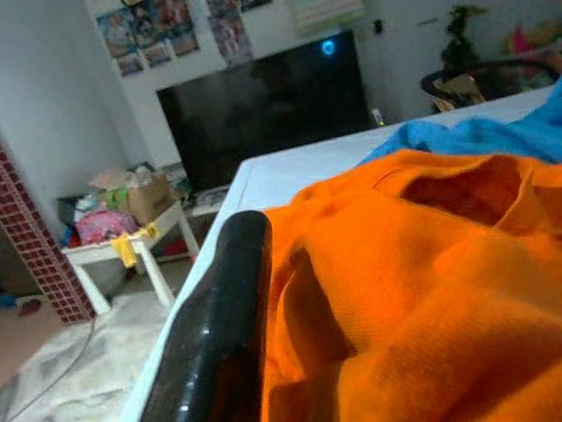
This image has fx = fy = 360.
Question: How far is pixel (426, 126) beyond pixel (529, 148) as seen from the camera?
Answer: roughly 5 cm

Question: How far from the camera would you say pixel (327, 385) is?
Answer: roughly 7 cm

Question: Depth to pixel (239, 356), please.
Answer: roughly 6 cm

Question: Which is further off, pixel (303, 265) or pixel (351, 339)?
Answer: pixel (303, 265)

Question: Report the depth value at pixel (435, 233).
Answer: roughly 8 cm

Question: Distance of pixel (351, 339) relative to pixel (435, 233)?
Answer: roughly 3 cm

